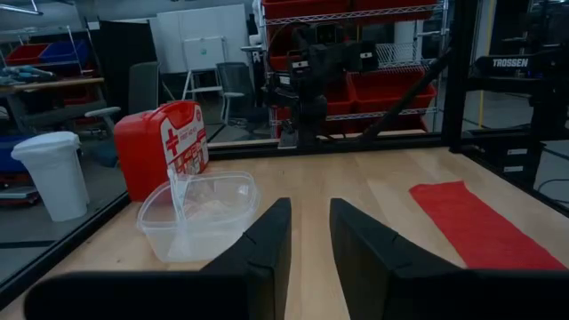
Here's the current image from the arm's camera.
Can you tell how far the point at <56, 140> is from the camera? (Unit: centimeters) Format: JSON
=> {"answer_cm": 205.5}
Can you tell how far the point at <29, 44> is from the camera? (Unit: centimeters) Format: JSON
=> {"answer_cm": 372.3}
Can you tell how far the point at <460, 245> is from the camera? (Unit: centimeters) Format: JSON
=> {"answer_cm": 37.0}
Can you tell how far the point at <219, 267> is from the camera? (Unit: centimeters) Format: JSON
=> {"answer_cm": 6.0}
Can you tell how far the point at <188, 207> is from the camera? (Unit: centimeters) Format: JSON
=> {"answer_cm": 46.3}
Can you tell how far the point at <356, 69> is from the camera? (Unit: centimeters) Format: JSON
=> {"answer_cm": 56.1}
